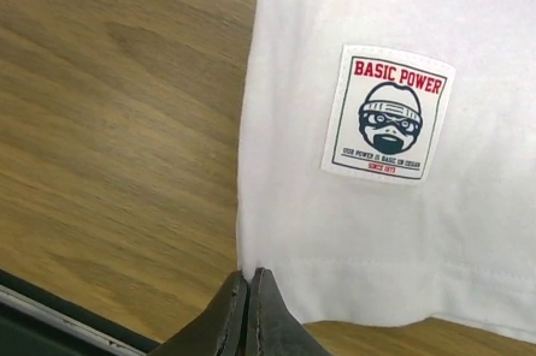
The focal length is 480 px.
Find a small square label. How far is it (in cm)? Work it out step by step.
Position in the image: (390, 102)
Opposite edges: (377, 179), (400, 51)
Span in the image = sqrt((400 - 377)^2 + (179 - 51)^2) = 130 px
Physical span ≈ 4.6 cm
Distance from the camera = focal length * physical span / span in the image = 480 * 4.6 / 130 = 17.0 cm
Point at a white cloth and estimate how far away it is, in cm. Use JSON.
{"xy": [522, 241], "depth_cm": 17.9}
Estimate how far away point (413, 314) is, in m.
0.191
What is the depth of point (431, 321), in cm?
19.4
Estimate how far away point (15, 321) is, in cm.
21.1
